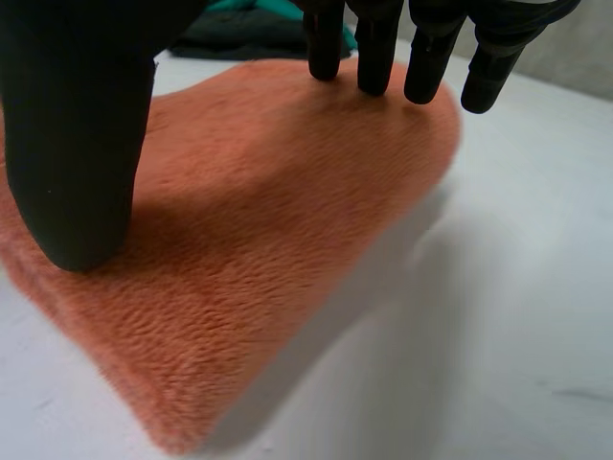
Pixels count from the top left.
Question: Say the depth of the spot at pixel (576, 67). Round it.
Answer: around 52cm

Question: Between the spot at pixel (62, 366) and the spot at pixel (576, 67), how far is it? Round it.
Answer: around 67cm

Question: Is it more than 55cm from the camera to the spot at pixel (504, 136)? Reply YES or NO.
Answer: NO

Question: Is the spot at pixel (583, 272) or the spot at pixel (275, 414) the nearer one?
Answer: the spot at pixel (275, 414)

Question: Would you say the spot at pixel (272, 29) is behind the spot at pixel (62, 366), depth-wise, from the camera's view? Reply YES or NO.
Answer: YES

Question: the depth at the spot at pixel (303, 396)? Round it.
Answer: around 14cm

